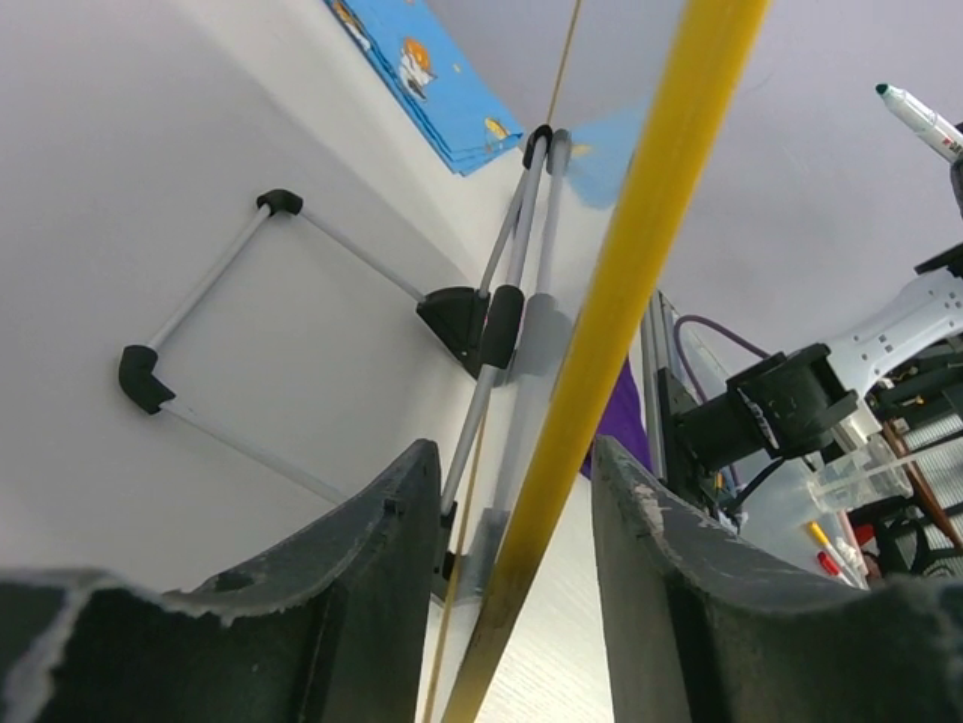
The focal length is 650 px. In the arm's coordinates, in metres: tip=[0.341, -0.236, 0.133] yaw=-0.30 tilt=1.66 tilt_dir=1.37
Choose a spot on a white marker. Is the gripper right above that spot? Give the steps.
White marker: pixel (935, 128)
Spot straight below the gripper: (232, 624)
Offset right in the image ≈ 0.101 m
Offset up in the image ≈ 0.142 m
Image right, in the arm's axes = (cos(yaw), sin(yaw)) = (cos(-0.30), sin(-0.30)) = (0.955, -0.296)
Image up, in the arm's axes = (-sin(yaw), cos(yaw)) = (0.296, 0.955)
Move = offset right × image right + offset up × image up = 0.101 × (0.955, -0.296) + 0.142 × (0.296, 0.955) = (0.138, 0.106) m
New position = tip + move = (0.341, -0.236) + (0.138, 0.106) = (0.479, -0.130) m
Distance to move = √(0.138² + 0.106²) = 0.174 m
Lined up (within 0.02 m)? 0.174 ≥ 0.02, so no
